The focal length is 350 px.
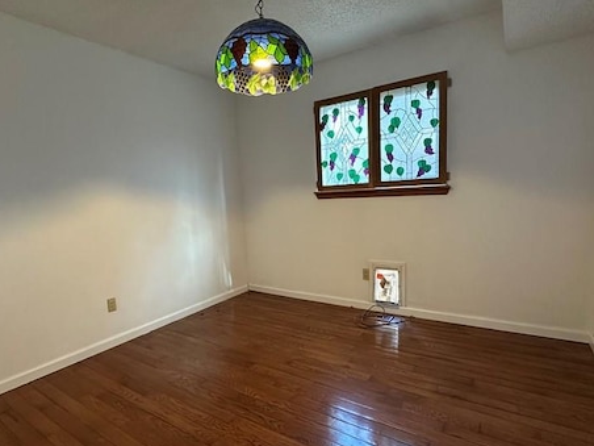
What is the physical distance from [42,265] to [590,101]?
3.92 metres

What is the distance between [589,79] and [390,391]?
7.94 feet

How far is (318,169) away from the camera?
358cm

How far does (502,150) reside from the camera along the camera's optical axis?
9.16 feet

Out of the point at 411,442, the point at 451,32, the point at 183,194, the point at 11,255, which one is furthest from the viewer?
the point at 183,194

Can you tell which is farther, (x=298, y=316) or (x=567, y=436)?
(x=298, y=316)

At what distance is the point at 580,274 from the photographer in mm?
2614

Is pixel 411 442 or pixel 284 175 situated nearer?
pixel 411 442

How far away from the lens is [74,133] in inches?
102

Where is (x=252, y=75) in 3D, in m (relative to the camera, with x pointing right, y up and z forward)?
(-0.21, 0.66, 1.62)

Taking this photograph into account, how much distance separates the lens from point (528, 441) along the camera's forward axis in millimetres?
1644

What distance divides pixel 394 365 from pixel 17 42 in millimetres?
3291

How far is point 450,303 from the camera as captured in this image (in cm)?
308

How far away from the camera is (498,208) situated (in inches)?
111

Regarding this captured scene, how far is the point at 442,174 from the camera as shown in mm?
2992

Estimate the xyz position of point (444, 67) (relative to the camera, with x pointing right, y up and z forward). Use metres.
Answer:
(1.16, 1.22, 2.94)

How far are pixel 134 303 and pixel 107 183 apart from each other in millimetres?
1049

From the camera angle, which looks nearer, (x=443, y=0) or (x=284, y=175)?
(x=443, y=0)

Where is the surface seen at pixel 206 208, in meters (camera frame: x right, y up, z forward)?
(-0.97, 0.14, 3.73)

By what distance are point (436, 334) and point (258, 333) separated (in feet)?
4.79

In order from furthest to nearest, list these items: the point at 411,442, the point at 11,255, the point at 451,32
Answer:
1. the point at 451,32
2. the point at 11,255
3. the point at 411,442

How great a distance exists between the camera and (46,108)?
2426 millimetres

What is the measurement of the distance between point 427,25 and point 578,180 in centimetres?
159
